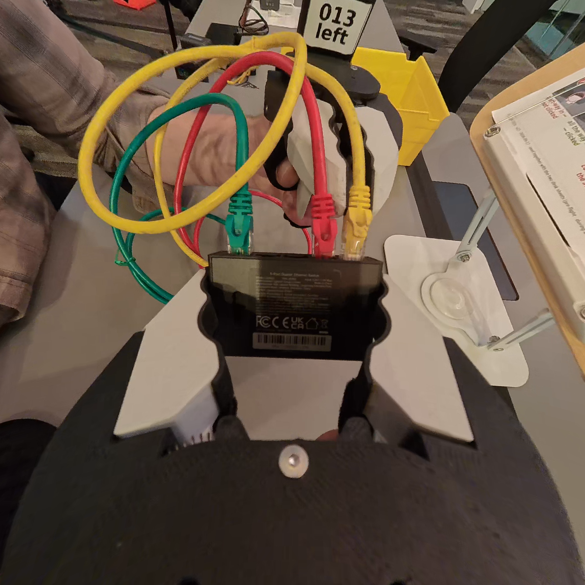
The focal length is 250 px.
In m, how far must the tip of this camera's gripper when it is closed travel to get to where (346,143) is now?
0.089

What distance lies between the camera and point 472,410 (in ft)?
0.208

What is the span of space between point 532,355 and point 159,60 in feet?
1.607

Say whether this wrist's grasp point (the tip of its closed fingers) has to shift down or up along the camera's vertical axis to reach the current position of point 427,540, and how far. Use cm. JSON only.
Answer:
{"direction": "down", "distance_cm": 5.5}

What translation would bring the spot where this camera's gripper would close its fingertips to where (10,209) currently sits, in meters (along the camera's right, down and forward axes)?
(-0.310, -0.077, 0.117)

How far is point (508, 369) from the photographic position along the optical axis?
31.3 cm

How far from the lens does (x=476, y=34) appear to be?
3.029ft

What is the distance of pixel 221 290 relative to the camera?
0.117 meters

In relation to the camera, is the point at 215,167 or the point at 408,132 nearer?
the point at 215,167

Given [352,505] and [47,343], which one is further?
[47,343]

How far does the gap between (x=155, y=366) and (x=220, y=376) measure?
0.020 meters

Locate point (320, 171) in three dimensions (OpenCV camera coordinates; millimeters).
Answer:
(13, -58, 117)

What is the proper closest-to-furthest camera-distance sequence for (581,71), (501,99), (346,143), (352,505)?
(352,505) → (346,143) → (581,71) → (501,99)

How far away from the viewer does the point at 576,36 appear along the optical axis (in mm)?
3138

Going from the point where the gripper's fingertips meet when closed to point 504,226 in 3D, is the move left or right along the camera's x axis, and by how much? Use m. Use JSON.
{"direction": "right", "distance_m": 0.379}

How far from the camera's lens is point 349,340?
122 millimetres

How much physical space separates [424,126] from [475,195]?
16.8 cm

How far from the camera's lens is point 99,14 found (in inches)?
91.59

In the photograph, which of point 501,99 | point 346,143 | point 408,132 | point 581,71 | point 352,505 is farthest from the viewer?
point 408,132

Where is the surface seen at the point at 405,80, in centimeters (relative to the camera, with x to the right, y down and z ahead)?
(24.1, -45.2, 52.4)

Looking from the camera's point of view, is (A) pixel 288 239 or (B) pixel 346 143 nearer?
(B) pixel 346 143

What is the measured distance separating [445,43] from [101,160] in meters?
4.094

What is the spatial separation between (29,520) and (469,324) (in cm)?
40.8

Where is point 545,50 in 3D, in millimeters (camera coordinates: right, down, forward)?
(2976, -2850, 2890)

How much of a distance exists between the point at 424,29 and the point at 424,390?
4.507m

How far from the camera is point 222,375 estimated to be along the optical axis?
72 millimetres

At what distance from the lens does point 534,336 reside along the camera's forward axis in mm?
343
